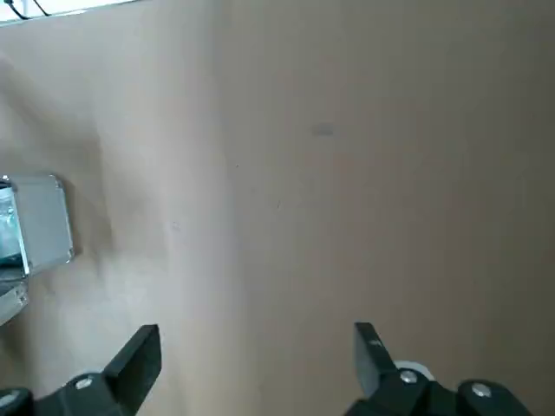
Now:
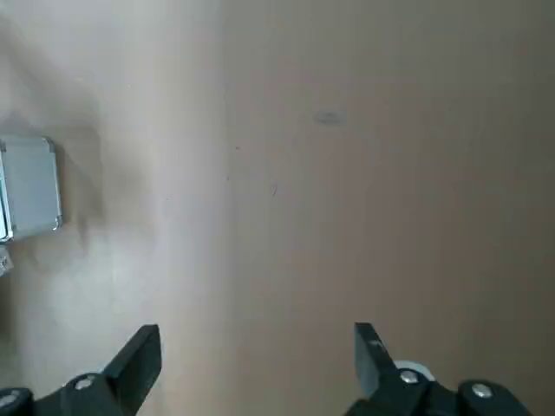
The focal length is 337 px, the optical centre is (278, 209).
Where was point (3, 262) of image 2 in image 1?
[21, 297]
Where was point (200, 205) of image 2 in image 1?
[207, 225]
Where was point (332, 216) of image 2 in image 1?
[336, 223]
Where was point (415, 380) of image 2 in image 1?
on the gripper
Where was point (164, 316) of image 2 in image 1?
[181, 337]
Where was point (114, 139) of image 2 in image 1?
[118, 169]
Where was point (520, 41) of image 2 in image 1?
[500, 37]
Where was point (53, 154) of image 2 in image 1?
[61, 190]
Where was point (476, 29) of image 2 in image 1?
[456, 30]
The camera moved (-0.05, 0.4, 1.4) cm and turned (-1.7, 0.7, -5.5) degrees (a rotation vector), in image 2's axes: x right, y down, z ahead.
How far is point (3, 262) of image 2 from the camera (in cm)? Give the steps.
Match in image 1: (21, 297)
Lens distortion: small
With the camera's turn undone = (21, 297) rotated by (1.7, -0.7, 5.5) degrees = (9, 262)
Parallax in x = 9 - 3 = 6 px, too small to triangulate
Depth ≈ 57.8 cm
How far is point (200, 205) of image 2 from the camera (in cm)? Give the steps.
Match in image 1: (207, 225)
Lens distortion: small
With the camera's turn undone = (207, 225) rotated by (1.7, -0.7, 5.5) degrees = (202, 208)
Parallax in y = 208 - 205 = 3 px, too small to triangulate
Depth ≈ 59.5 cm
